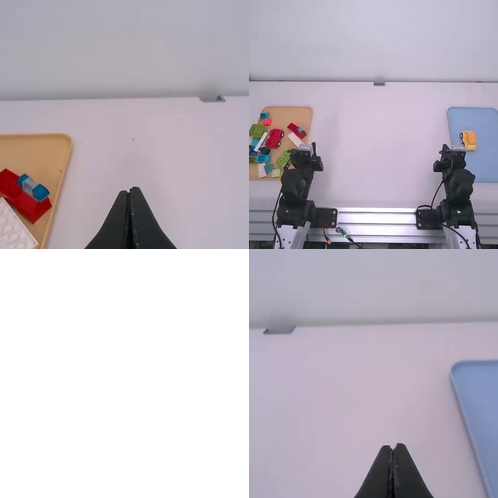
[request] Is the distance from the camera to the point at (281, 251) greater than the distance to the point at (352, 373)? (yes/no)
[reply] yes
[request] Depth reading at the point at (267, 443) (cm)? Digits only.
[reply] 31.0
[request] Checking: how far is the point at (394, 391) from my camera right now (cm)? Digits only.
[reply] 37.0
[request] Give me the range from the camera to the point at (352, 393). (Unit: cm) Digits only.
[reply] 37.2
